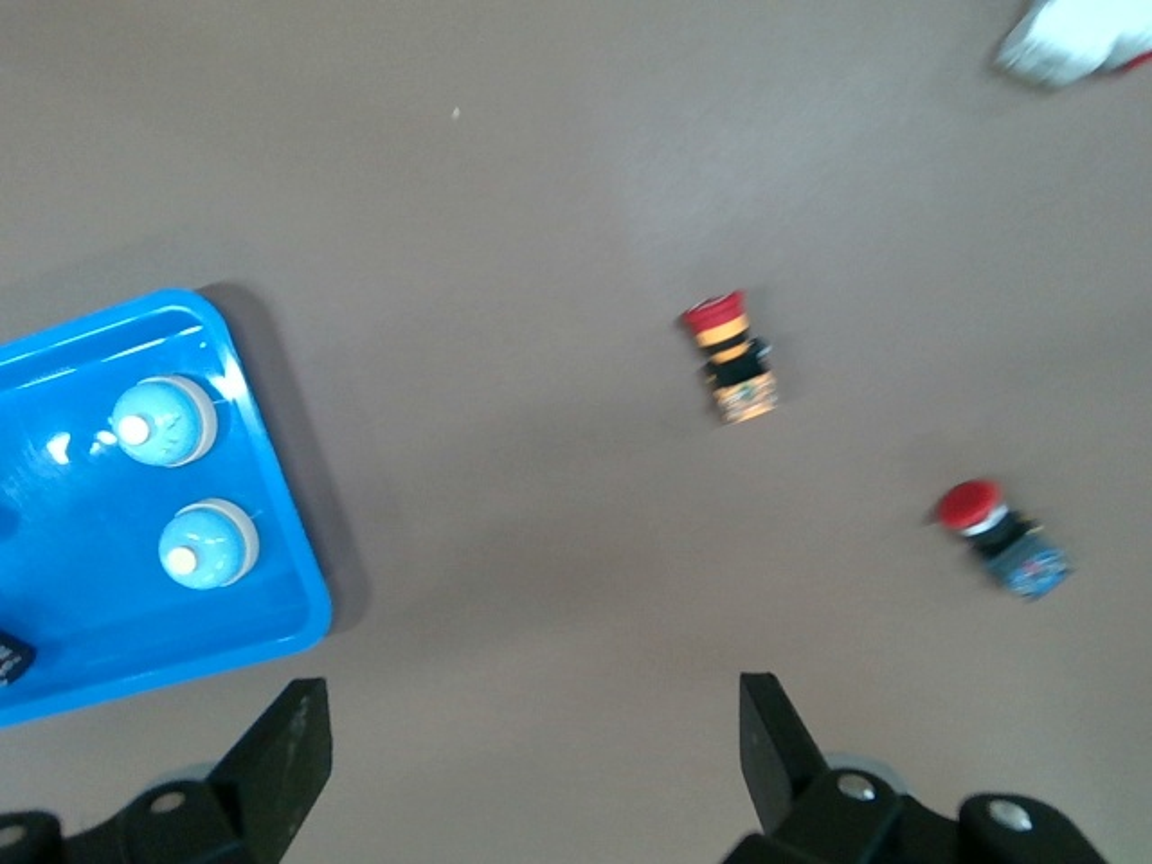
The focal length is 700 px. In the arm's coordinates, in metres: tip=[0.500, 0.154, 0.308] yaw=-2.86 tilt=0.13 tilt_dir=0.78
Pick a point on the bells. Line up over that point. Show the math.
Bells: at (164, 420)
Spot straight below the gripper: (614, 439)
Offset right in the image ≈ -0.296 m
Offset up in the image ≈ 0.018 m
Image right, in the arm's axes = (cos(yaw), sin(yaw)) = (cos(-2.86), sin(-2.86)) = (-0.961, -0.278)
Image up, in the arm's axes = (-sin(yaw), cos(yaw)) = (0.278, -0.961)
Move = offset right × image right + offset up × image up = -0.296 × (-0.961, -0.278) + 0.018 × (0.278, -0.961) = (0.289, 0.065) m
Target = tip + move = (0.500, 0.154) + (0.289, 0.065) = (0.789, 0.219) m
Length of the move = √(0.289² + 0.065²) = 0.296 m
Lined up before moving (within 0.02 m)? 0.296 ≥ 0.02, so no
